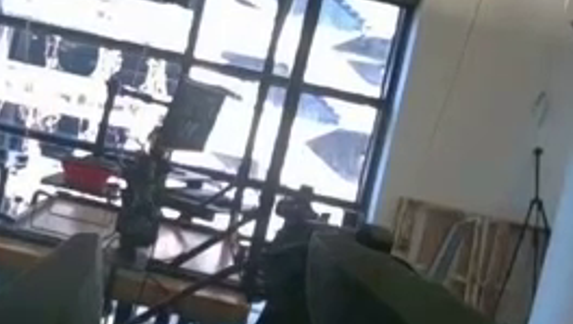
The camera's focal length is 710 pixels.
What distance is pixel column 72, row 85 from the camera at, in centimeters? 446.7 centimeters
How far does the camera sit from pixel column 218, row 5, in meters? 4.681 meters
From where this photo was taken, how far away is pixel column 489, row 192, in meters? 4.894 meters
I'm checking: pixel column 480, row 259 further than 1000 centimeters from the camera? no
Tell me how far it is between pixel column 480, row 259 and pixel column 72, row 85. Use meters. 2.899 meters
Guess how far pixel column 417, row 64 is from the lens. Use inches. 188.5 inches
